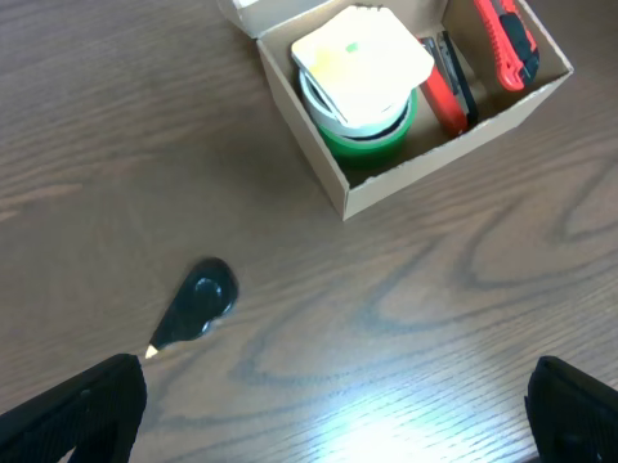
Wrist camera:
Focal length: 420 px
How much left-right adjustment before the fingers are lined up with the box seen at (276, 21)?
4.2 cm to the left.
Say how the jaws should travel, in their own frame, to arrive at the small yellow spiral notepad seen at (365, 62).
2.4 cm to the right, 5.0 cm up and 25.7 cm forward.
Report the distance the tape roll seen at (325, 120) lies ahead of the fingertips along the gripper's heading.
24.8 cm.
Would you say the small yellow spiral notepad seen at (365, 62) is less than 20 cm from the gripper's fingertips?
No.
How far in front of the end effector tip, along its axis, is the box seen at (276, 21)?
27.5 cm.
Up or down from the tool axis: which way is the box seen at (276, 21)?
Up.
